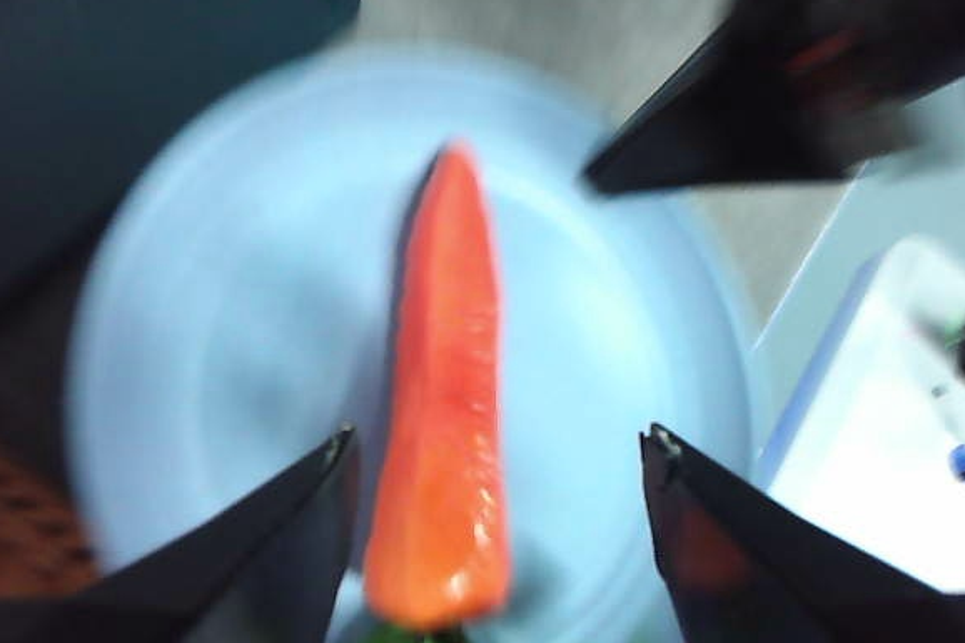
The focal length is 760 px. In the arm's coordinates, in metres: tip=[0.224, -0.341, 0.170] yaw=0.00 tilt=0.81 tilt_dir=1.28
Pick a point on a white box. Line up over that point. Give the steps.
White box: at (894, 450)
Where the gripper would land: (384, 540)
Offset right in the picture ≈ 0.236 m
Offset up in the picture ≈ 0.047 m
Picture right, in the arm's axes = (cos(yaw), sin(yaw)) = (cos(0.00), sin(0.00)) = (1.000, 0.000)
Picture up, in the arm's axes = (-sin(yaw), cos(yaw)) = (0.000, 1.000)
Move = offset right × picture right + offset up × picture up = 0.236 × (1.000, 0.000) + 0.047 × (0.000, 1.000) = (0.236, 0.047) m
Target = tip + move = (0.224, -0.341) + (0.236, 0.047) = (0.460, -0.294) m
Length of the move = √(0.236² + 0.047²) = 0.241 m
Lined up before the move (within 0.02 m)? 0.241 ≥ 0.02, so no
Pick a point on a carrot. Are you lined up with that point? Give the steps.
Carrot: at (441, 398)
Where the gripper would land: (384, 540)
Offset right in the picture ≈ 0.004 m
Offset up in the picture ≈ 0.032 m
Picture right, in the arm's axes = (cos(yaw), sin(yaw)) = (cos(0.00), sin(0.00)) = (1.000, 0.000)
Picture up, in the arm's axes = (-sin(yaw), cos(yaw)) = (0.000, 1.000)
Move = offset right × picture right + offset up × picture up = 0.004 × (1.000, 0.000) + 0.032 × (0.000, 1.000) = (0.004, 0.032) m
Target = tip + move = (0.224, -0.341) + (0.004, 0.032) = (0.228, -0.309) m
Length of the move = √(0.004² + 0.032²) = 0.032 m
Lined up (within 0.02 m)? 0.032 ≥ 0.02, so no
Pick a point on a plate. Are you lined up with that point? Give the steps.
Plate: at (242, 329)
Where the gripper would land: (384, 540)
Offset right in the picture ≈ -0.053 m
Offset up in the picture ≈ 0.057 m
Picture right, in the arm's axes = (cos(yaw), sin(yaw)) = (cos(0.00), sin(0.00)) = (1.000, 0.000)
Picture up, in the arm's axes = (-sin(yaw), cos(yaw)) = (0.000, 1.000)
Move = offset right × picture right + offset up × picture up = -0.053 × (1.000, 0.000) + 0.057 × (0.000, 1.000) = (-0.053, 0.057) m
Target = tip + move = (0.224, -0.341) + (-0.053, 0.057) = (0.171, -0.284) m
Length of the move = √((-0.053)² + 0.057²) = 0.078 m
Lined up (within 0.02 m)? 0.078 ≥ 0.02, so no
